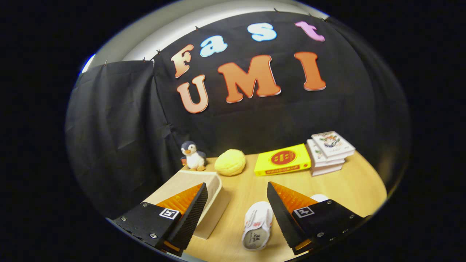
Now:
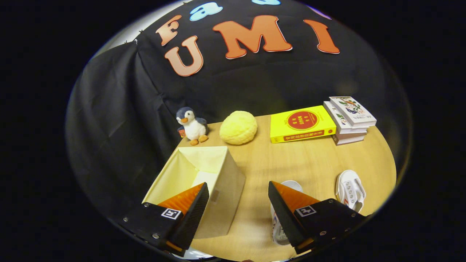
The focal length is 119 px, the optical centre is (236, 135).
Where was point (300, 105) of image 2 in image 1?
[283, 145]
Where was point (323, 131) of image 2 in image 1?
[299, 165]
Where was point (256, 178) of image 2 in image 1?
[238, 201]
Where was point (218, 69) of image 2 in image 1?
[220, 111]
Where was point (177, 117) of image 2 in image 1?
[182, 148]
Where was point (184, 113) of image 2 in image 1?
[188, 146]
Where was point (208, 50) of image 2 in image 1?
[213, 91]
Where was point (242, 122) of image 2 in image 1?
[233, 158]
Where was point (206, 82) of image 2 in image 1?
[209, 121]
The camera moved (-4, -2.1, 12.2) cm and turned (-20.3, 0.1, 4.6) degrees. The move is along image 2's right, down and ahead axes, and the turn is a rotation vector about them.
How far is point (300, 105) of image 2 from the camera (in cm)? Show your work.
In image 1: (283, 145)
Lens distortion: too large to triangulate
Depth by eye ≈ 59.8 cm
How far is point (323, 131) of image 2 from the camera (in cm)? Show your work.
In image 1: (299, 165)
Lens distortion: too large to triangulate
Depth by eye ≈ 35.0 cm
